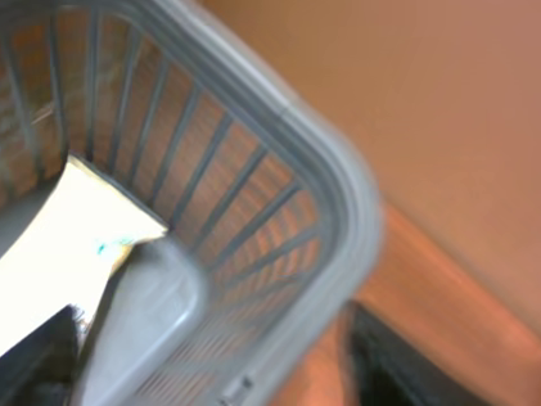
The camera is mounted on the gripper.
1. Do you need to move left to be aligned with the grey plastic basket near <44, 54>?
yes
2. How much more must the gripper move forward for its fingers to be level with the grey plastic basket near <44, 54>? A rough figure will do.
Estimated 29 centimeters.
